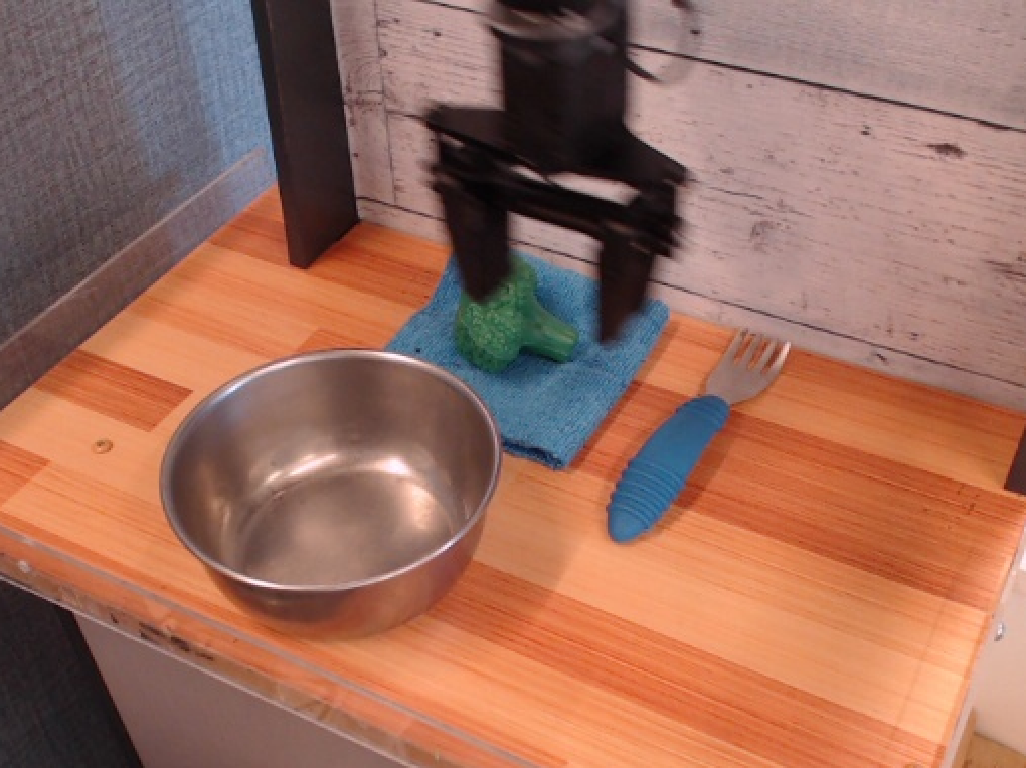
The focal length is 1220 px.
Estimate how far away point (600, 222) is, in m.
0.423
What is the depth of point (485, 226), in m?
0.457
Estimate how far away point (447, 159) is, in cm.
44.7
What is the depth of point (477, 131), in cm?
42.9
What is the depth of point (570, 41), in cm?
37.9
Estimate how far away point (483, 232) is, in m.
0.454
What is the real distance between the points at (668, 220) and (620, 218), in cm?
1.6
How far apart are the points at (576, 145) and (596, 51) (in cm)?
3.0
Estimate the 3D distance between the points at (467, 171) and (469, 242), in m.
0.025
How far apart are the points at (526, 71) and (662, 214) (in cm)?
6.4
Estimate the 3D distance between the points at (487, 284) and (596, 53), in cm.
10.3
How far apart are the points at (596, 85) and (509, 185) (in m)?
0.050
